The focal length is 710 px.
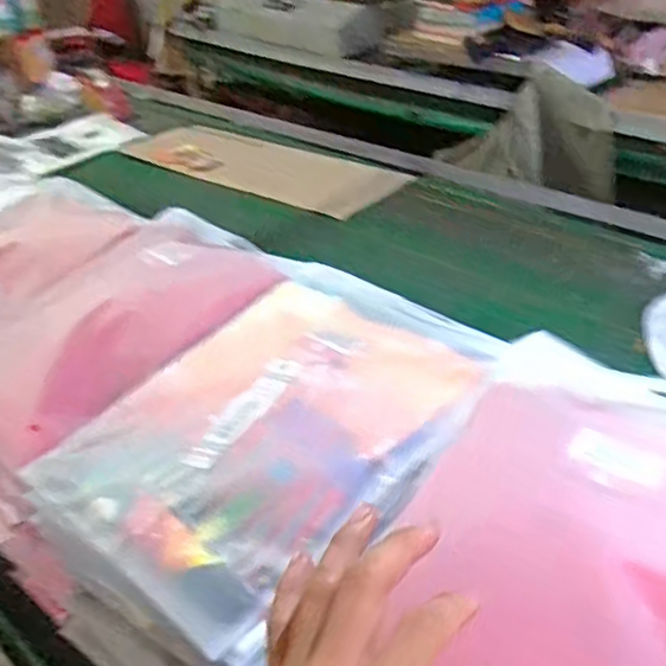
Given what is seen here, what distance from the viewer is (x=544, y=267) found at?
1.383 metres

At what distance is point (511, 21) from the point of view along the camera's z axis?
7.718 ft

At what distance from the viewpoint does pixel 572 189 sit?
86.17 inches

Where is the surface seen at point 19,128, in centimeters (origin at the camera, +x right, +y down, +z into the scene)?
(-110.9, -72.4, 265.7)

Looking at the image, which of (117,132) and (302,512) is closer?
(302,512)

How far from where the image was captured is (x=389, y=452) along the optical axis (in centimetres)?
47.1

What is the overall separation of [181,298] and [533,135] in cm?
177.8

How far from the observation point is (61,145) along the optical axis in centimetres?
242.8

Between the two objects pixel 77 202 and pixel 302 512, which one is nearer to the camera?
pixel 302 512

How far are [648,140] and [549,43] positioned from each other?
463 mm

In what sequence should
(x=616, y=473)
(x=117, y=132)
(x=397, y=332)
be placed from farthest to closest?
(x=117, y=132)
(x=397, y=332)
(x=616, y=473)

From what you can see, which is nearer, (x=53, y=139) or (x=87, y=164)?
(x=87, y=164)

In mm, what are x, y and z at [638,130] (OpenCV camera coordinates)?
(913, -604, 2070)

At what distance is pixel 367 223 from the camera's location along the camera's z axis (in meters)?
1.549

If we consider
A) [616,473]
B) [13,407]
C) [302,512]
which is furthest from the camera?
[13,407]

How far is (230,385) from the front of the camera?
0.550m

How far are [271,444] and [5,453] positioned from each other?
24.5 centimetres

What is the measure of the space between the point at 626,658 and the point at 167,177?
1191mm

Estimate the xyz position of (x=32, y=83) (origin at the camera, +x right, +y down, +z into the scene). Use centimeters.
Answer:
(-103.9, -86.5, 260.1)

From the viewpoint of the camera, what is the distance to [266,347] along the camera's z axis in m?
0.582

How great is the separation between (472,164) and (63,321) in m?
1.874

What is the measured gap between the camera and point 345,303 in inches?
24.69

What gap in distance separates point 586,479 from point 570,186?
78.07 inches
